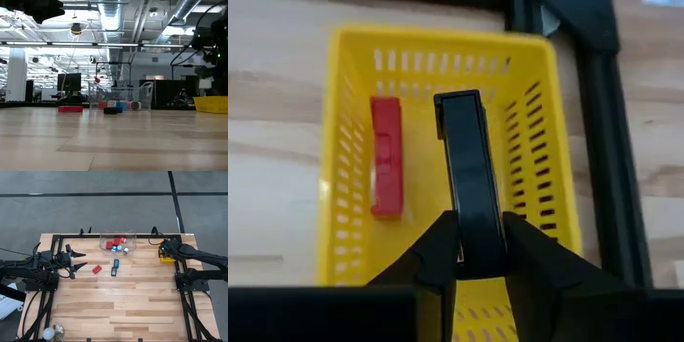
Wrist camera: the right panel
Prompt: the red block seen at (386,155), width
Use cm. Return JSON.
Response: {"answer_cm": 1.3}

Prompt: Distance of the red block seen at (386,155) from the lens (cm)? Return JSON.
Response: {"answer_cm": 15.5}

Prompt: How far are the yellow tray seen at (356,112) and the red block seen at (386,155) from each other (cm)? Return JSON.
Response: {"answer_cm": 3.3}

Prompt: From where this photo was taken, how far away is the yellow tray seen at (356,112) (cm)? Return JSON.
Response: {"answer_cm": 16.7}

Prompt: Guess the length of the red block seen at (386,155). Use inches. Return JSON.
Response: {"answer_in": 2.4}

